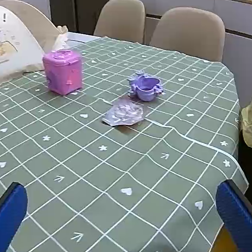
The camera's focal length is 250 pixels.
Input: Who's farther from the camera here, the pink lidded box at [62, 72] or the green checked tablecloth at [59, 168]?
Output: pink lidded box
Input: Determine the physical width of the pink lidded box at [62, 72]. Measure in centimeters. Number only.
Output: 9.0
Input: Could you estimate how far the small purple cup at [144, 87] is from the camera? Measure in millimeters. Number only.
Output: 583
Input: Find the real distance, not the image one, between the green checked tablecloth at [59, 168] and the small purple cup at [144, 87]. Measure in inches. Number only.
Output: 11.8
